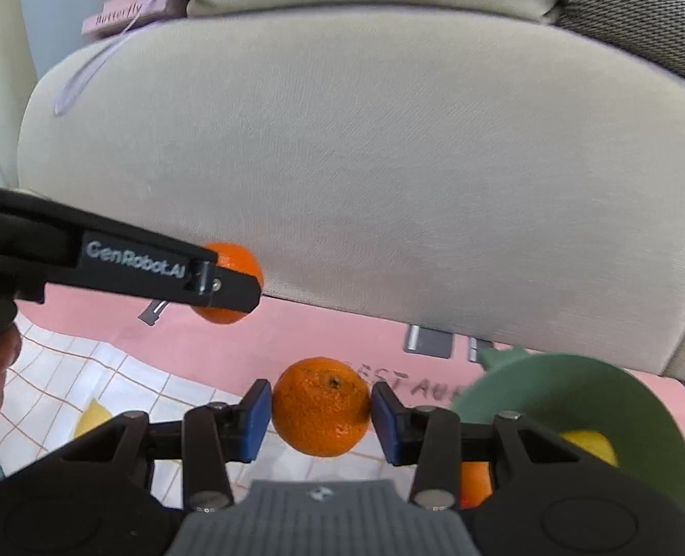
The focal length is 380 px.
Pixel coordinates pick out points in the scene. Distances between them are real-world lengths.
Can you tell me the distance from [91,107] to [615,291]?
0.631 m

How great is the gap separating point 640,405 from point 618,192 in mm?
176

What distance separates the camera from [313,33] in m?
0.309

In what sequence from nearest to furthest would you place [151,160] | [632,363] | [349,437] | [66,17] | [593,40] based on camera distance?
1. [349,437]
2. [593,40]
3. [632,363]
4. [151,160]
5. [66,17]

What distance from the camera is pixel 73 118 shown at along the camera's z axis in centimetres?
40.4

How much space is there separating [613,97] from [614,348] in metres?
0.235

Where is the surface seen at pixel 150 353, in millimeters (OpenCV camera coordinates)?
(-185, 72, 336)

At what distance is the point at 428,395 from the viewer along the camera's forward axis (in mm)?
314

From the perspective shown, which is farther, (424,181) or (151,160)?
(151,160)

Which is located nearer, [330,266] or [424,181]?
[424,181]

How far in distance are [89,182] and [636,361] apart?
68.4 cm

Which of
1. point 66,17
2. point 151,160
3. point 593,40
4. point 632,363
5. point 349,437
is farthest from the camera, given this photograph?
point 66,17

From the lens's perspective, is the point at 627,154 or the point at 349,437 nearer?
the point at 349,437

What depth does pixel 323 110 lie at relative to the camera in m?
0.318

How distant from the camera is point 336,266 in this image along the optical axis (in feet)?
1.179

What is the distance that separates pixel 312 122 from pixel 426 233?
14.0cm

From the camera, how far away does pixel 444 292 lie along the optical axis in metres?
0.338

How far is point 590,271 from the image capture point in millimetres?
290

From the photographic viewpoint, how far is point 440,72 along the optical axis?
28.6 centimetres

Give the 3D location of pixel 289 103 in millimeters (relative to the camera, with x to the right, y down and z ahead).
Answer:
(-47, -159, 324)

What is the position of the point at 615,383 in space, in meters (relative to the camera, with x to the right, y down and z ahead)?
(0.210, 0.077, 0.232)

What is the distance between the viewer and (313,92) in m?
0.317

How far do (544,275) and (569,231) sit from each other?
0.045m
